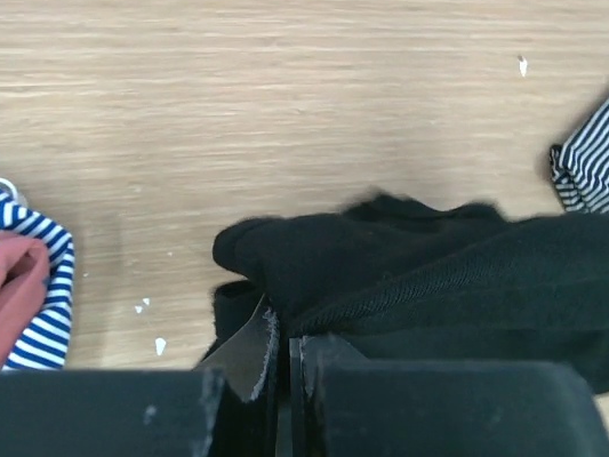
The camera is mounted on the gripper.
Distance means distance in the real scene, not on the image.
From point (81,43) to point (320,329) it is 47.1 cm.
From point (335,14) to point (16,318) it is 44.3 cm.
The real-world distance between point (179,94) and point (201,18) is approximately 9.0 cm.
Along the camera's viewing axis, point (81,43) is 45.7 cm out.
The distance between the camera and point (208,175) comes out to 46.4 cm.
